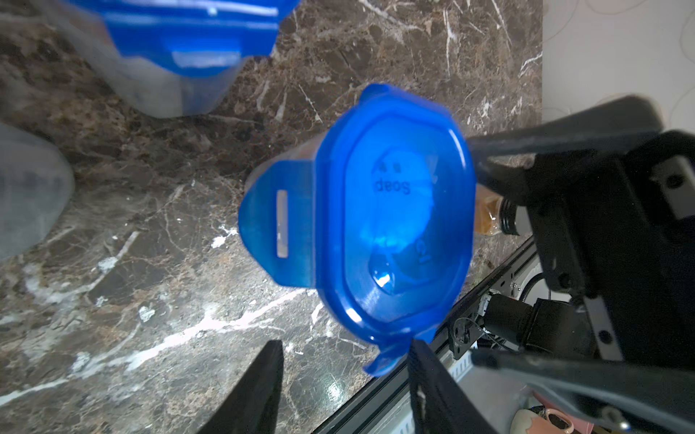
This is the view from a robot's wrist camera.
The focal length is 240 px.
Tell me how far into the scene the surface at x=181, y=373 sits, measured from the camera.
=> 18.4 centimeters
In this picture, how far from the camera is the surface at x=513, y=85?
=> 40.6 centimeters
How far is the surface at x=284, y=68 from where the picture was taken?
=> 20.0 centimeters
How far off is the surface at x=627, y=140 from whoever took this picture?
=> 9.9 centimeters
